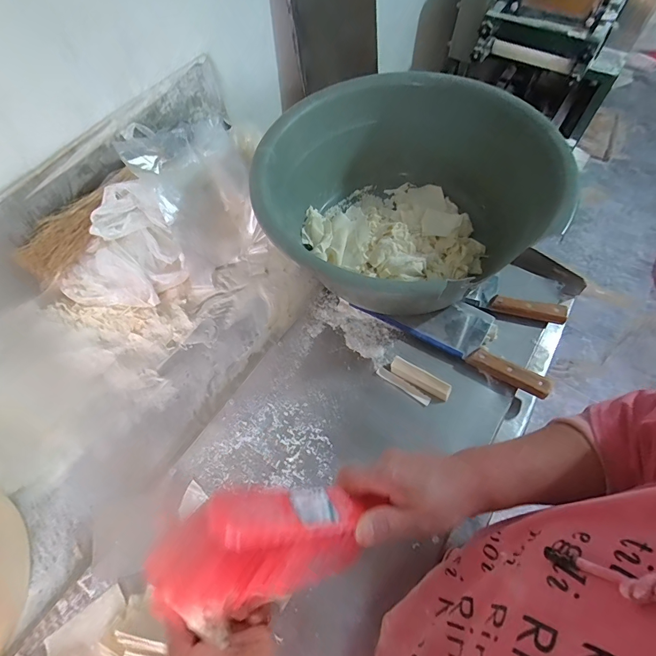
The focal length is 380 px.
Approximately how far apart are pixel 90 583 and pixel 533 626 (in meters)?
0.497

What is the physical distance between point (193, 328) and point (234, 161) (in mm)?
336

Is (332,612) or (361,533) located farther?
(332,612)

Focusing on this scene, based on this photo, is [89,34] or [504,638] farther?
[89,34]

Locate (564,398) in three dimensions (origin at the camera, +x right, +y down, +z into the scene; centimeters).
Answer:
(93.8, 27.9, 151.7)

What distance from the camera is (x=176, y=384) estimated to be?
623 mm

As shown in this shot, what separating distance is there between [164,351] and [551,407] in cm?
145.3

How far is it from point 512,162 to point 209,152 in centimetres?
54.9

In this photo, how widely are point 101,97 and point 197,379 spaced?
486mm

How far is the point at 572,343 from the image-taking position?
1623mm

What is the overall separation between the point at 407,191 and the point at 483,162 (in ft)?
0.489

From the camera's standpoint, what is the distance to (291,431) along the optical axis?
55.4 cm

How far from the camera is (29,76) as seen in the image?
21.01 inches

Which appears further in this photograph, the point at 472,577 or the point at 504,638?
the point at 472,577

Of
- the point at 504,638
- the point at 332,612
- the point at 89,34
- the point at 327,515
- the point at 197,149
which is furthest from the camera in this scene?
the point at 197,149

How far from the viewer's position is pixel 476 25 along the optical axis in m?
1.368

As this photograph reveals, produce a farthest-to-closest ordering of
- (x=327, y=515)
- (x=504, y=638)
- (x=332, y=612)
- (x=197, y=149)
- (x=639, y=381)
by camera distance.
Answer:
1. (x=639, y=381)
2. (x=197, y=149)
3. (x=332, y=612)
4. (x=327, y=515)
5. (x=504, y=638)

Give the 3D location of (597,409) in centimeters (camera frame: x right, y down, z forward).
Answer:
(25.5, 7.7, 36.1)

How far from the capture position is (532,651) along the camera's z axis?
20.6 cm

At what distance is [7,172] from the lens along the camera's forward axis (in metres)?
0.558

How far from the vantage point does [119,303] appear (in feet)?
2.125

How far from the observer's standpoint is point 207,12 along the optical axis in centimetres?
72.1

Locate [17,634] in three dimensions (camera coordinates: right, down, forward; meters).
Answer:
(-0.370, 0.367, 0.457)
